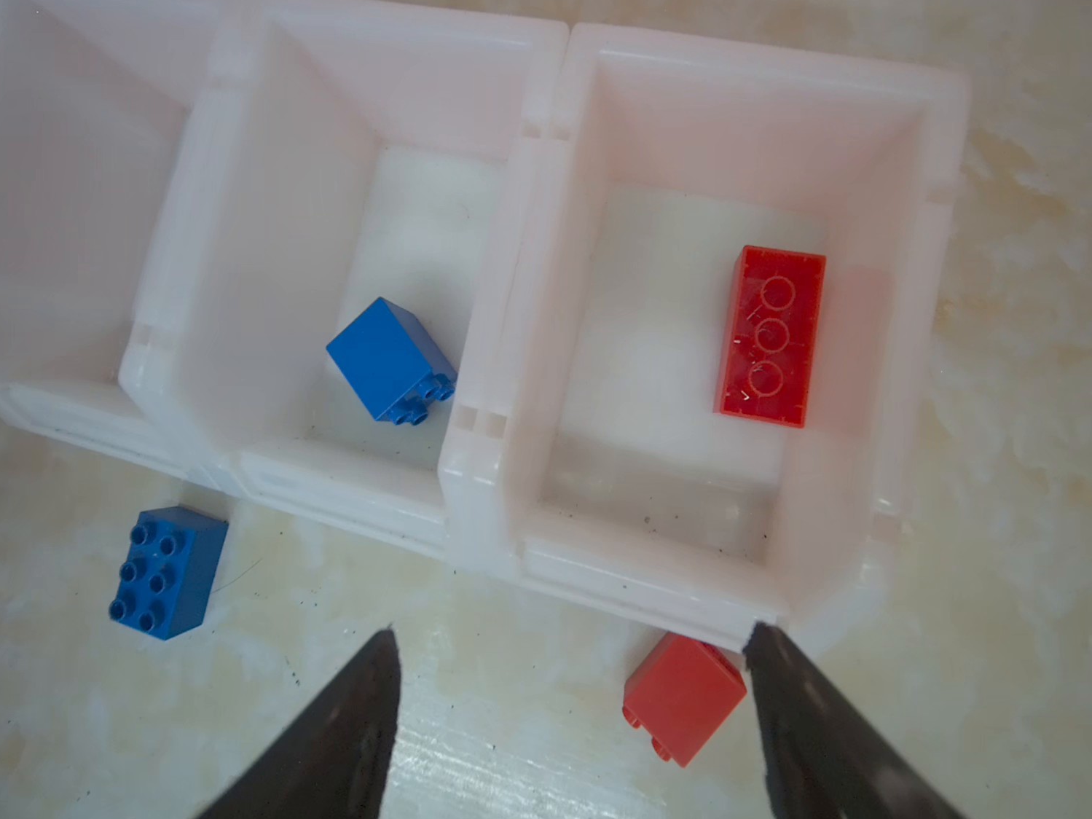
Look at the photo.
- Relative to the small red lego at pixel x=685, y=697, where is the oblong red lego at pixel x=770, y=335 along the camera's left/right, up/down and forward/back axes? [mm]
= 33 to the right / 134 up / 1 back
- Does the width of the oblong red lego at pixel x=770, y=335 exceed 70mm? (yes/no)
= No
